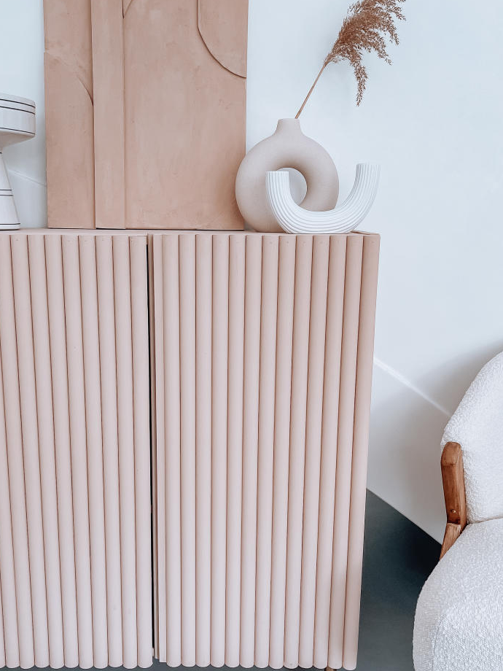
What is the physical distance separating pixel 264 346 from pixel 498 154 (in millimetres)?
665

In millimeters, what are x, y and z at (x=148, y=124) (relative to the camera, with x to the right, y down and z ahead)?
(-207, -422, 1331)

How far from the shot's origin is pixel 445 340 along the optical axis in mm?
1453

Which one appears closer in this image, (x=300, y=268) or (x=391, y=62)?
(x=300, y=268)

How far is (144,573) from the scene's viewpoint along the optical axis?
122cm

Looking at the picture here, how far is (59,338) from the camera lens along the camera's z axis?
113 cm

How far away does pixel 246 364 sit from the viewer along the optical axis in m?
1.16

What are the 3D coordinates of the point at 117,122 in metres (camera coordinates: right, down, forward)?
(-0.27, -0.42, 1.32)

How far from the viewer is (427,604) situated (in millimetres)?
1027

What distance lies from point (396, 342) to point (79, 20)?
3.02 feet

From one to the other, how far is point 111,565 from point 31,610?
7.1 inches

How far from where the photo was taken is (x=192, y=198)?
4.45 feet

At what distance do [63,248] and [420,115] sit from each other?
2.54 ft

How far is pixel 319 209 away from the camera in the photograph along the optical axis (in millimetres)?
1292

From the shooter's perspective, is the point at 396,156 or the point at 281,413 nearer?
the point at 281,413

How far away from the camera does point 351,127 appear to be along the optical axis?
1.38 metres

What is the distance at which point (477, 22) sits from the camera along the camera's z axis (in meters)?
1.34

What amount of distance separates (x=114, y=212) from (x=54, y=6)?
40 centimetres

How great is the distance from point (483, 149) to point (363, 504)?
0.76 m

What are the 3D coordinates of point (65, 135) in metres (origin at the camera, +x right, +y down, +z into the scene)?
(-0.37, -0.40, 1.33)
